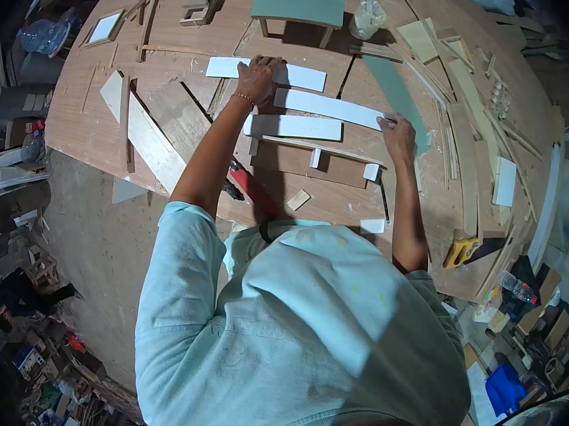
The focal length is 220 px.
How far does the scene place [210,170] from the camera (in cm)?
28.9

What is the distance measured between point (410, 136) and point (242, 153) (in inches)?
13.62

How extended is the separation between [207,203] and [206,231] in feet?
0.16

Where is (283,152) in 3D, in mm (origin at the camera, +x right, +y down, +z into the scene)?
(-2, -125, 440)

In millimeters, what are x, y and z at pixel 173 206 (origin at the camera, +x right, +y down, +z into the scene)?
(-138, -9, 249)

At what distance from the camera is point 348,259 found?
0.991ft

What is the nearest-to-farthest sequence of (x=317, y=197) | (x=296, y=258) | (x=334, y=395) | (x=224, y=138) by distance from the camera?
(x=334, y=395), (x=296, y=258), (x=224, y=138), (x=317, y=197)

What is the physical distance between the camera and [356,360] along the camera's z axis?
0.17 m

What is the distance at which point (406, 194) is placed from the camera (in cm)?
34.0

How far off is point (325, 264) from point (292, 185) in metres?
0.23

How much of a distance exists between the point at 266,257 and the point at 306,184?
243mm

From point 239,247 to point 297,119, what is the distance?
294mm

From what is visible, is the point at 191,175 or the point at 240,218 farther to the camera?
the point at 240,218

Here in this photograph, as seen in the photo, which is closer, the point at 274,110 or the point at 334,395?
the point at 334,395

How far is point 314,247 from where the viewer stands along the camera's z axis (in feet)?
1.03

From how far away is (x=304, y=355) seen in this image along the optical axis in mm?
162

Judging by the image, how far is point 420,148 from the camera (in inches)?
17.67

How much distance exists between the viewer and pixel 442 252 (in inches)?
20.64

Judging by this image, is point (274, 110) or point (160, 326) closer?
point (160, 326)

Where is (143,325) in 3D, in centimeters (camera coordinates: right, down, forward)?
(-12.5, 9.8, 14.4)

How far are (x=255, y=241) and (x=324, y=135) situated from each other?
0.858 ft

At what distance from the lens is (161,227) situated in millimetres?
235

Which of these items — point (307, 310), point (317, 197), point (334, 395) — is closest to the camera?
point (334, 395)
